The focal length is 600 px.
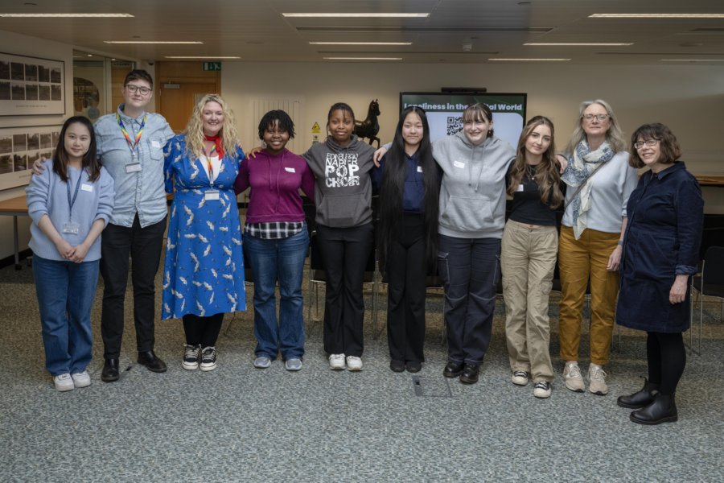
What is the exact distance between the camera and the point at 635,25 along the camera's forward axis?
19.2 feet

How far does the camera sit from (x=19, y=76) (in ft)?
21.4

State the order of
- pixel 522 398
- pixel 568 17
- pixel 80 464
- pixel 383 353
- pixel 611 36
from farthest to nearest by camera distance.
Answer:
pixel 611 36 > pixel 568 17 > pixel 383 353 > pixel 522 398 > pixel 80 464

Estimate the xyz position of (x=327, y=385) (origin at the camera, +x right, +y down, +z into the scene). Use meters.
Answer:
(-0.20, 0.83, 3.45)

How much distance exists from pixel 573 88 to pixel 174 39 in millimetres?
6758

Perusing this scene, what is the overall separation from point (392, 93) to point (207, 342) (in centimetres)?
782

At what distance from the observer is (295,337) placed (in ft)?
12.3

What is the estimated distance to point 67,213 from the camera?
10.2ft

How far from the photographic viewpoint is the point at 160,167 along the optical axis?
336 centimetres

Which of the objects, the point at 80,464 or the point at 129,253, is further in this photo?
the point at 129,253

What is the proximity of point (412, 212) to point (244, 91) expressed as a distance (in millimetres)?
8155

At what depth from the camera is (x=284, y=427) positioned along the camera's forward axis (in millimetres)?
2932

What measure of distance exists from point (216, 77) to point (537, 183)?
8.74m

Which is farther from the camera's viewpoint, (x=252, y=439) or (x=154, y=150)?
(x=154, y=150)

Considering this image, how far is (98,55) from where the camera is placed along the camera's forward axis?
8945mm

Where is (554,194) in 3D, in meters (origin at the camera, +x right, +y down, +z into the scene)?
(1.05, -0.26, 3.27)

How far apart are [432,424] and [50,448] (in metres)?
1.77

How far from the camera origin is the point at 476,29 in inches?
250

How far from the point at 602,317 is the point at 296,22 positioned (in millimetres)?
4217

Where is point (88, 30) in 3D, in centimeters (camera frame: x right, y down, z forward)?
(-301, -233, 659)

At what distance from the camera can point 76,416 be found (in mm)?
2986

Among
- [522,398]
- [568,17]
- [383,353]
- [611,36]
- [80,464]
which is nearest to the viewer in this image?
[80,464]

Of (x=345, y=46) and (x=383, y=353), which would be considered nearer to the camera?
(x=383, y=353)
